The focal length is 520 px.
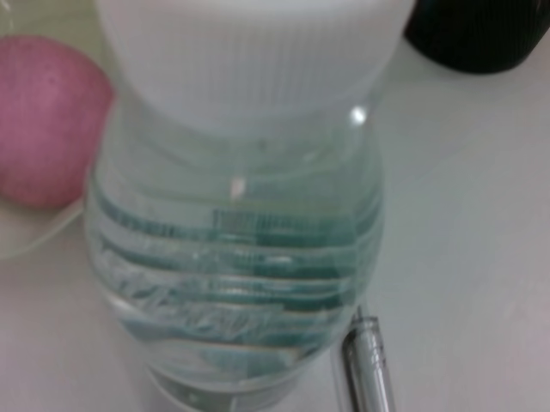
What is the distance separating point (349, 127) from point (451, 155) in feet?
0.170

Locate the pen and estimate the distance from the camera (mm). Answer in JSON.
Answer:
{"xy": [369, 365], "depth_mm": 207}

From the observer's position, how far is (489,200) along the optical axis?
24.8 centimetres

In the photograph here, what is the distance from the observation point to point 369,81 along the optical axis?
0.280m

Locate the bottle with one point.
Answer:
[241, 215]

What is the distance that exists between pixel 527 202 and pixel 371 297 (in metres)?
0.092

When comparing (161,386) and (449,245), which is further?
(449,245)

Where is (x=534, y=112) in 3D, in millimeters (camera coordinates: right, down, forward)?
(138, -50, 275)

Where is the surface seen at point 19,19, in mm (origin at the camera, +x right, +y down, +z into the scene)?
(-128, -97, 272)

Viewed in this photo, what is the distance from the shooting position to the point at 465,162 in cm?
25.7

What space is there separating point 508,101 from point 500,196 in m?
0.060

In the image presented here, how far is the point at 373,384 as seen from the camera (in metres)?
0.203

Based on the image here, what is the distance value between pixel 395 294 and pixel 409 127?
0.293 feet

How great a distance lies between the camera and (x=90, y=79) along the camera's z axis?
217 mm

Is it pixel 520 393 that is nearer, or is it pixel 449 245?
pixel 520 393

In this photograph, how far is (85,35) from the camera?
27.1 centimetres

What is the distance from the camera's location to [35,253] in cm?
21.9

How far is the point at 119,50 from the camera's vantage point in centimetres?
27.6

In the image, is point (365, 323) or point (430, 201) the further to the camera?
point (430, 201)
